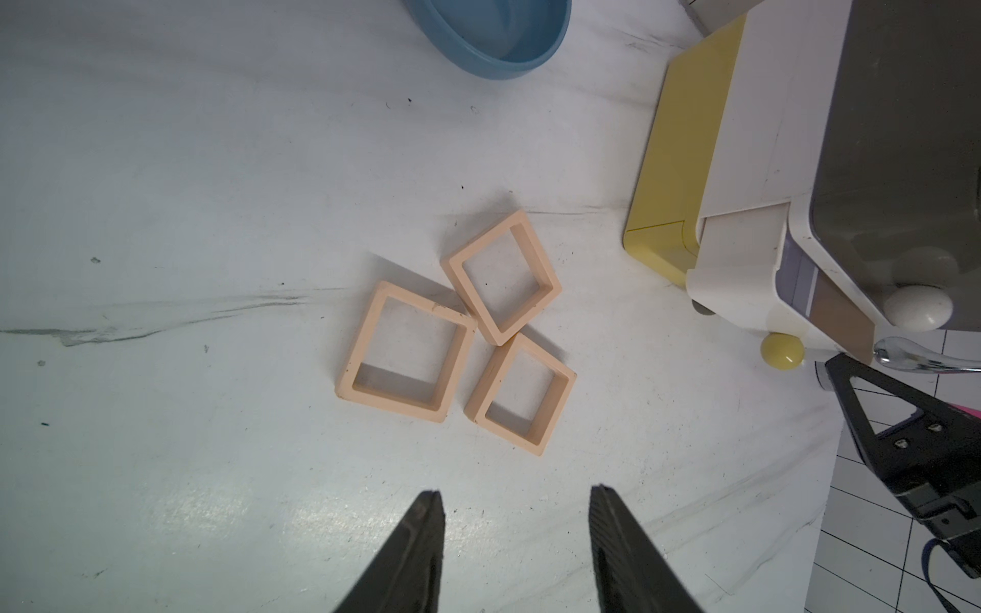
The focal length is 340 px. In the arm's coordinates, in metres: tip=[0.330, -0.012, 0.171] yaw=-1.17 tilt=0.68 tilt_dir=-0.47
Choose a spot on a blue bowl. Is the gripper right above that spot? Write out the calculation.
Blue bowl: pixel (498, 39)
Spot straight below the gripper: (381, 378)
Error right in the picture ≈ 0.080 m
Error up in the picture ≈ 0.220 m
Picture right, in the arm's axes = (cos(yaw), sin(yaw)) = (cos(-1.17), sin(-1.17)) = (0.390, -0.921)
Picture up, in the arm's axes = (-sin(yaw), cos(yaw)) = (0.921, 0.390)
Move = error right × picture right + error up × picture up = 0.080 × (0.390, -0.921) + 0.220 × (0.921, 0.390) = (0.234, 0.012) m
Target = tip + move = (0.330, -0.012) + (0.234, 0.012) = (0.564, 0.000) m
Length of the move = √(0.234² + 0.012²) = 0.234 m
Lined up (within 0.02 m)? 0.234 ≥ 0.02, so no
